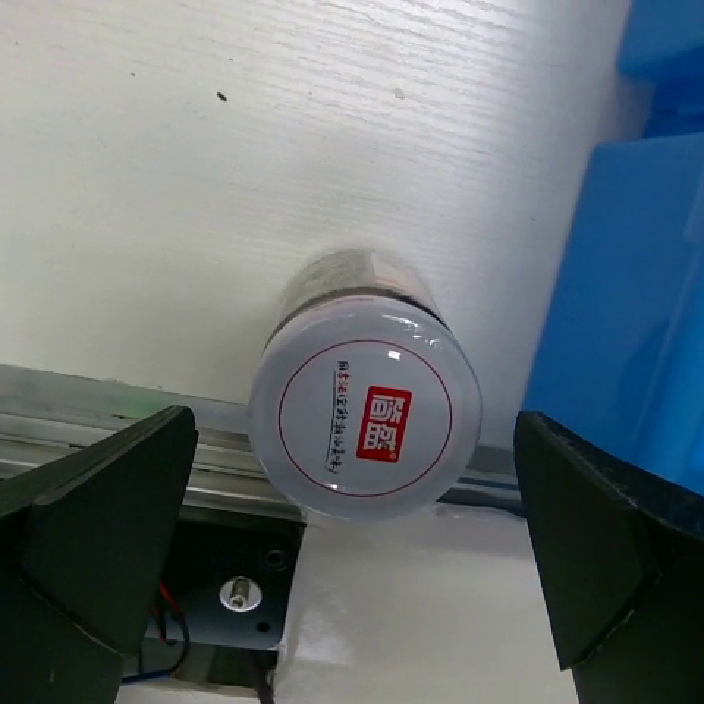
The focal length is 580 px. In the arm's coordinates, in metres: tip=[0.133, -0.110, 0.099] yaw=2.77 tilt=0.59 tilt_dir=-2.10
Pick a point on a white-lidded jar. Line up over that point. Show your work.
White-lidded jar: pixel (364, 404)
Where the gripper would land: (351, 422)
Offset right in the picture ~ 0.004 m
Offset up in the picture ~ 0.006 m
Picture right, in the arm's axes = (cos(yaw), sin(yaw)) = (cos(2.77), sin(2.77)) = (-0.932, 0.363)
Picture up, in the arm's axes = (-sin(yaw), cos(yaw)) = (-0.363, -0.932)
Move = offset right * picture right + offset up * picture up = 0.004 * (-0.932, 0.363) + 0.006 * (-0.363, -0.932) = (-0.006, -0.004) m
New position = tip + move = (0.133, -0.110) + (-0.006, -0.004) = (0.127, -0.114) m
Length of the move = sqrt((-0.006)**2 + (-0.004)**2) = 0.007 m
Lined up before the move (within 0.02 m)? 0.007 < 0.02, so yes
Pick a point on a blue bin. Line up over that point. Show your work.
Blue bin: pixel (694, 355)
Where the gripper would land: (351, 422)
Offset right in the picture ~ 0.077 m
Offset up in the picture ~ 0.023 m
Picture right, in the arm's axes = (cos(yaw), sin(yaw)) = (cos(2.77), sin(2.77)) = (-0.932, 0.363)
Picture up, in the arm's axes = (-sin(yaw), cos(yaw)) = (-0.363, -0.932)
Move = offset right * picture right + offset up * picture up = 0.077 * (-0.932, 0.363) + 0.023 * (-0.363, -0.932) = (-0.080, 0.007) m
New position = tip + move = (0.133, -0.110) + (-0.080, 0.007) = (0.053, -0.103) m
Length of the move = sqrt((-0.080)**2 + 0.007**2) = 0.080 m
Lined up before the move (within 0.02 m)? 0.080 >= 0.02, so no
